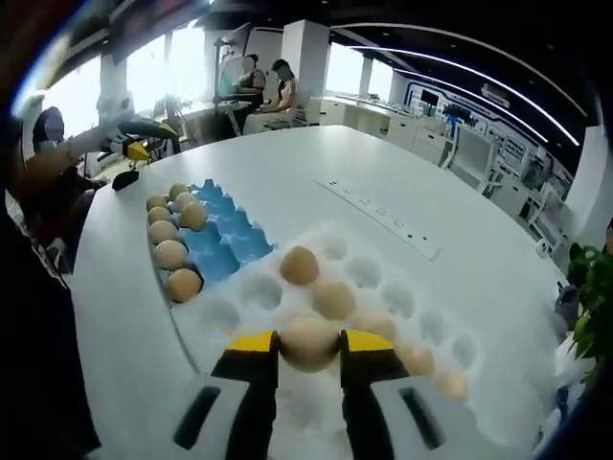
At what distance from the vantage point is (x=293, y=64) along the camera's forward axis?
2.93m

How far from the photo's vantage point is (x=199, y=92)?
283.4 cm

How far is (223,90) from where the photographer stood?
129.0 centimetres

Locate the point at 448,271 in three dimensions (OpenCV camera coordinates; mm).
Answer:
(232, 59, 274)

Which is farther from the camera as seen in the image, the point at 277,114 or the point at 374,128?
the point at 374,128

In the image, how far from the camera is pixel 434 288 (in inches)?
9.74

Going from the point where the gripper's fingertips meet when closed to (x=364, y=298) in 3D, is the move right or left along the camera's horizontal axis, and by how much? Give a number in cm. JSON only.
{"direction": "right", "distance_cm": 4.5}

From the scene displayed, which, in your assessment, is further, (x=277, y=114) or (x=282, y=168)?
(x=277, y=114)

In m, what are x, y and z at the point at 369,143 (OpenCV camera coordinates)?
(0.252, -0.391, 0.758)

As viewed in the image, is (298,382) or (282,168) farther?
(282,168)

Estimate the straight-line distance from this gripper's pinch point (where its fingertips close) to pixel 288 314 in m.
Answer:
0.06

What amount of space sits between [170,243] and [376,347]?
23.4 centimetres

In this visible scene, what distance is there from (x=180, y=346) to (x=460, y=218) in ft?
1.97

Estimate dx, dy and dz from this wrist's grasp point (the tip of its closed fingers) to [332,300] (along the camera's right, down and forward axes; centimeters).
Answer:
(1.0, 0.4, 5.1)

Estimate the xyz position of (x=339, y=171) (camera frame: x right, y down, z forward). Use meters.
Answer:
(0.077, -0.167, 0.495)

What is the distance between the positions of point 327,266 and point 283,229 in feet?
0.38

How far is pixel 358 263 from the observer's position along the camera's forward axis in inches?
9.14

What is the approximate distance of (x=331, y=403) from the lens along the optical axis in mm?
118

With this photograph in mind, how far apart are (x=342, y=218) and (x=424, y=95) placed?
227.07 inches

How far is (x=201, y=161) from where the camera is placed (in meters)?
0.49

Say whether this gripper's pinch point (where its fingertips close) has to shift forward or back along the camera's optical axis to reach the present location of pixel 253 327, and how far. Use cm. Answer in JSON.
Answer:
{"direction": "forward", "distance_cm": 3.6}

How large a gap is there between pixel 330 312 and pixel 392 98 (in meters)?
7.80

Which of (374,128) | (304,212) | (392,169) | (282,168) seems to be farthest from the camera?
(374,128)

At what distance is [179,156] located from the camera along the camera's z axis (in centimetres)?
52.7

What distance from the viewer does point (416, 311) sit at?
186mm

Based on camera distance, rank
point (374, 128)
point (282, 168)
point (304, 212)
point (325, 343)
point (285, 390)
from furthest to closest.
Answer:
point (374, 128) → point (282, 168) → point (304, 212) → point (285, 390) → point (325, 343)

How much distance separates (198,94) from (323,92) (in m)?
2.80
